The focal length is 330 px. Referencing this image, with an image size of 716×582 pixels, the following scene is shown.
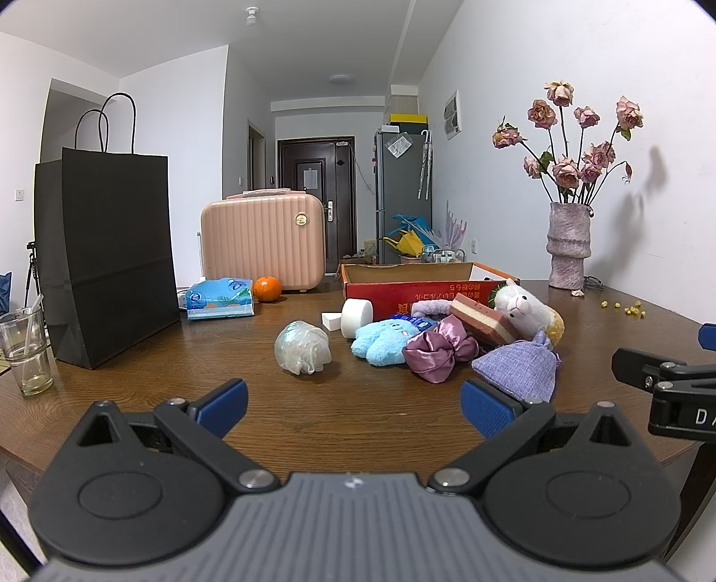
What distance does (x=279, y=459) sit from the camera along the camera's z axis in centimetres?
24.7

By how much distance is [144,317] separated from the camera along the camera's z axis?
50.4 cm

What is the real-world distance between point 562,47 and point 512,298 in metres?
1.212

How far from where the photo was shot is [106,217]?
1.317 feet

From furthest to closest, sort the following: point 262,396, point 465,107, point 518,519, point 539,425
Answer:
point 465,107, point 262,396, point 539,425, point 518,519

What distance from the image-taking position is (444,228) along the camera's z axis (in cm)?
287.0

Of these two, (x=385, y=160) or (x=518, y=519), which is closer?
(x=518, y=519)

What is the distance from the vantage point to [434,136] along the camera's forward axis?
296.6 centimetres

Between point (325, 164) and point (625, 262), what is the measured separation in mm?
4671

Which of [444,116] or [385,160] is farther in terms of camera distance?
[385,160]

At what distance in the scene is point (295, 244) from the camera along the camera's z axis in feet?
2.551

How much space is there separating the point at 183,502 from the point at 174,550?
0.48 inches

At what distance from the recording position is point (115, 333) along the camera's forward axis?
431mm

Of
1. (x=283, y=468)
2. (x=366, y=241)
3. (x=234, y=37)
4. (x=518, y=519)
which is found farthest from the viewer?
(x=366, y=241)

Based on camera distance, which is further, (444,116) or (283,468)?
(444,116)

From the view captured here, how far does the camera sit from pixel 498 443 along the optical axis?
0.072 meters

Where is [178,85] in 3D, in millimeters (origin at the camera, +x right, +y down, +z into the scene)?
(-1740, -2104, 2447)

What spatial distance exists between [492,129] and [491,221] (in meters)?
0.564

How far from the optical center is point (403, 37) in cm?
235.7

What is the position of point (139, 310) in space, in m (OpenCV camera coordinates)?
(-0.372, 0.018, 0.492)

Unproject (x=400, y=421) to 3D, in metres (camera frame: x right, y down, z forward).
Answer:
(0.043, 0.115, 0.302)

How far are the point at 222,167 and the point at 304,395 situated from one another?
2.958 metres

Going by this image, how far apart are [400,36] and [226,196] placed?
2279mm
